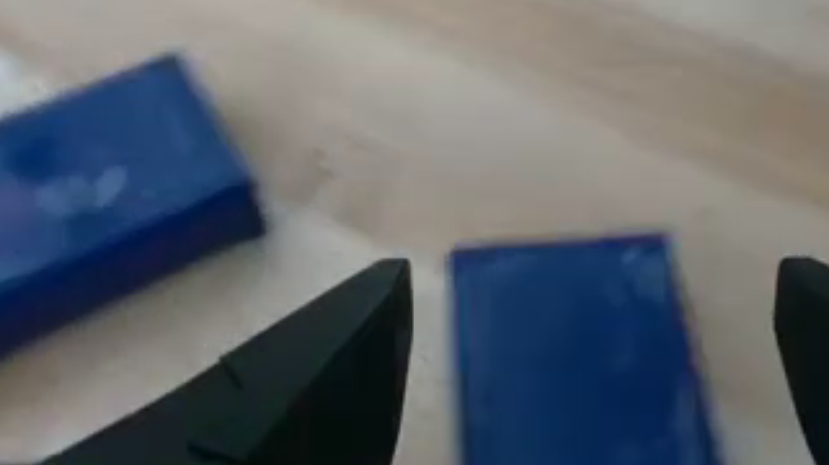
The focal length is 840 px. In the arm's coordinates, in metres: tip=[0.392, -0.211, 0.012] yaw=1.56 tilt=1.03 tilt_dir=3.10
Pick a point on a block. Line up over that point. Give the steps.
Block: pixel (592, 406)
Going straight down, the gripper lands at: (592, 324)
Error right in the image ≈ -0.001 m
Error up in the image ≈ -0.011 m
Image right, in the arm's axes = (cos(yaw), sin(yaw)) = (cos(1.56), sin(1.56)) = (0.011, 1.000)
Image up, in the arm's axes = (-sin(yaw), cos(yaw)) = (-1.000, 0.011)
Move = error right * image right + error up * image up = -0.001 * (0.011, 1.000) + (-0.011) * (-1.000, 0.011) = (0.011, -0.001) m
New position = tip + move = (0.392, -0.211) + (0.011, -0.001) = (0.403, -0.212) m
Distance to move = sqrt(0.011^2 + (-0.001)^2) = 0.011 m
Lined up before moving (within 0.02 m)? 0.011 < 0.02, so yes
